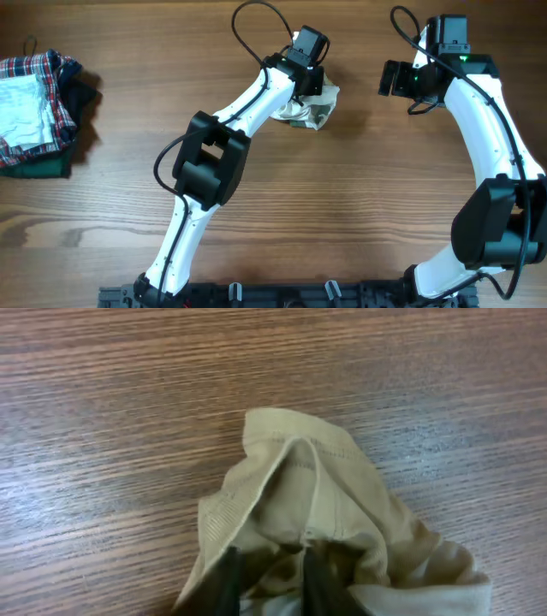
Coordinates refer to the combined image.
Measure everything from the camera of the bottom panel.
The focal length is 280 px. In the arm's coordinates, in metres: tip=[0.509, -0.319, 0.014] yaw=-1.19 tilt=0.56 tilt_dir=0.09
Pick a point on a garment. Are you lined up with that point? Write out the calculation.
Garment: at (318, 491)
Spot straight below the gripper: (271, 560)
Offset right in the image ≈ 0.014 m
Offset up in the image ≈ 0.025 m
Image right, in the arm's axes = (cos(yaw), sin(yaw)) = (cos(-1.19), sin(-1.19)) = (0.372, -0.928)
Image up, in the arm's axes = (-sin(yaw), cos(yaw)) = (0.928, 0.372)
Move = offset right · image right + offset up · image up = 0.014 · (0.372, -0.928) + 0.025 · (0.928, 0.372) = (0.028, -0.004) m
Target = tip + move = (0.509, -0.319) + (0.028, -0.004) = (0.537, -0.323) m
Length of the move = √(0.028² + (-0.004)²) = 0.028 m
Lined up (within 0.02 m)? 0.028 ≥ 0.02, so no
